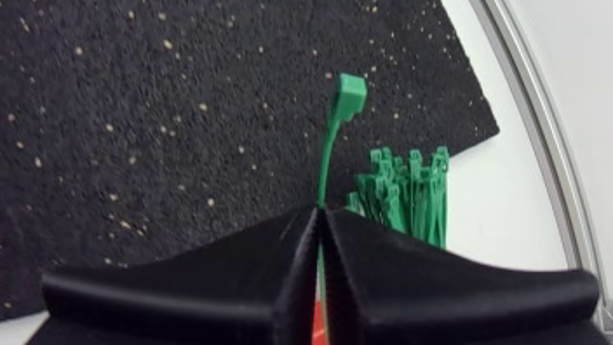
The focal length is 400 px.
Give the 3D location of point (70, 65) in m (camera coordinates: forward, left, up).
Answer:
(0.251, 0.178, 0.073)

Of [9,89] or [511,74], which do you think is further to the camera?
[511,74]

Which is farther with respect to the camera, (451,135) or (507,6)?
(507,6)

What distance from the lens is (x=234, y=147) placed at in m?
0.297

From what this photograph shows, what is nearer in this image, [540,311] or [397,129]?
[540,311]

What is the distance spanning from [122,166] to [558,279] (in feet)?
0.888

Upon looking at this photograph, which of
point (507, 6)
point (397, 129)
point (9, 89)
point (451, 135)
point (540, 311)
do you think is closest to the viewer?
point (540, 311)

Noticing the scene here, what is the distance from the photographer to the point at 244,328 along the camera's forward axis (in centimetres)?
4.1

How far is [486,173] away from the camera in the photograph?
0.423 m

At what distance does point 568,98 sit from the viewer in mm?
447

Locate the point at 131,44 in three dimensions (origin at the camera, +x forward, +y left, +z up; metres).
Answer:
(0.274, 0.137, 0.094)

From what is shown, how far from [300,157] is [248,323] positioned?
10.96 inches

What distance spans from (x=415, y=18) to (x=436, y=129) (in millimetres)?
130

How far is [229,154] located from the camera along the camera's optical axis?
0.293 m

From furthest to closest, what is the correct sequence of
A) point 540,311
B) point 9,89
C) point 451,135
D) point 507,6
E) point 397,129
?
point 507,6
point 451,135
point 397,129
point 9,89
point 540,311

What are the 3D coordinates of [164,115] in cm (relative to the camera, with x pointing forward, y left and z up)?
(27.7, 10.5, 3.9)

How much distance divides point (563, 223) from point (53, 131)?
1.940 feet

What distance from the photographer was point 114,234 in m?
0.249

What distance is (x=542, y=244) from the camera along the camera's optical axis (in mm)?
451

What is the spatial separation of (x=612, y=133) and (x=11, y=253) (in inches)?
25.03

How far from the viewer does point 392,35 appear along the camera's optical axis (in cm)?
38.4

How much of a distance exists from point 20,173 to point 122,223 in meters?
0.084

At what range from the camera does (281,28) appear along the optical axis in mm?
331
